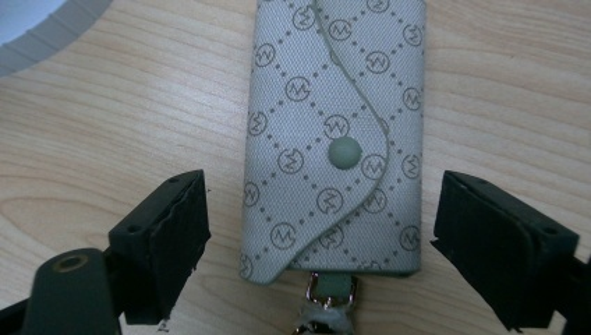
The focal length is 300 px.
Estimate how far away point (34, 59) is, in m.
0.124
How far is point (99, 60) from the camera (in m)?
0.127
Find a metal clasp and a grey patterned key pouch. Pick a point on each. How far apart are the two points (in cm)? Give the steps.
Metal clasp: at (328, 300), depth ~ 10.9 cm
Grey patterned key pouch: at (335, 140), depth ~ 9.8 cm
Offset across the image ~ 5.7 cm
Depth offset = 10.9 - 9.8 = 1.1 cm
Total distance = sqrt(offset across the image**2 + depth offset**2) = sqrt(5.7**2 + 1.1**2) = 5.8 cm
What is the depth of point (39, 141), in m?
0.125
